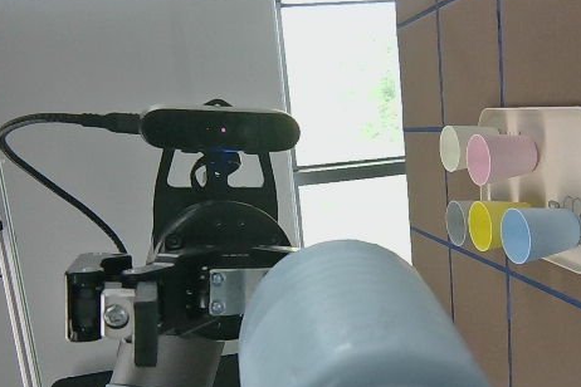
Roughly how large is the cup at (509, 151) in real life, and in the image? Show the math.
True span ≈ 10.2 cm
Edge pixels: (466, 163), (534, 145)
Span in the image = sqrt((534 - 466)^2 + (163 - 145)^2) = 70 px
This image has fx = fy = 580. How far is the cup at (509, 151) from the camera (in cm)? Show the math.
Distance = focal length * true span / span in the image = 580 * 10.2 / 70 = 84.5 cm
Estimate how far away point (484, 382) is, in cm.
12.9
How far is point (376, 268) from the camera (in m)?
0.170
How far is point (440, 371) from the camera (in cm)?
12.2
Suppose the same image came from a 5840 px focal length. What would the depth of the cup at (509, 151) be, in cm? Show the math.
Distance = focal length * true span / span in the image = 5840 * 10.2 / 70 = 851.0 cm
